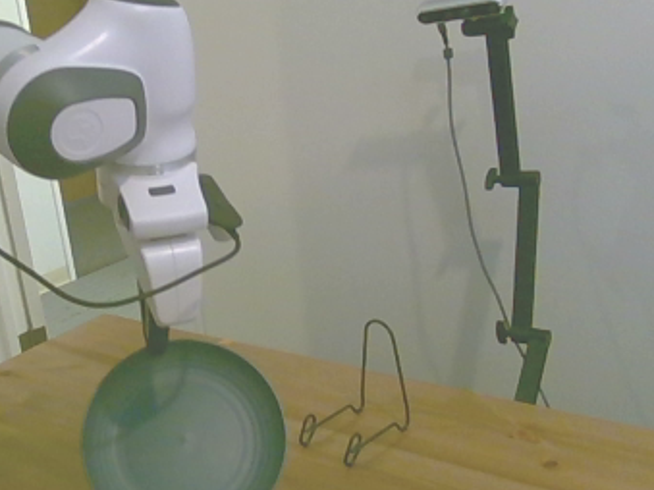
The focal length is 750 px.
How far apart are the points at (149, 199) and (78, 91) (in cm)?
11.3
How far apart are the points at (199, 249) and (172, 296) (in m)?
0.044
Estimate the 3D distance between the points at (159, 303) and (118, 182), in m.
0.105
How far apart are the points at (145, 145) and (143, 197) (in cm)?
4.2
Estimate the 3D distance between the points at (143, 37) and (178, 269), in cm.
18.2
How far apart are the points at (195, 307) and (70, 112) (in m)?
0.193
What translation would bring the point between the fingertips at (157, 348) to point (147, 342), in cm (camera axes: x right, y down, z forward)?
-0.8, -0.9, -1.9
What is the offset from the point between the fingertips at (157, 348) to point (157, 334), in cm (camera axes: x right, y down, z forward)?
0.2, -1.7, -2.2
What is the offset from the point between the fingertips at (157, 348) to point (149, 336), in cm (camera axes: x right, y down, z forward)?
-0.6, -1.5, -2.3
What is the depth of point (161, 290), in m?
0.605
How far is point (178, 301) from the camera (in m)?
0.614
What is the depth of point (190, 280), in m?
0.610
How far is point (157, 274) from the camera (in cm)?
60.0
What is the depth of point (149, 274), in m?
0.599
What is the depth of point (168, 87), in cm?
58.7
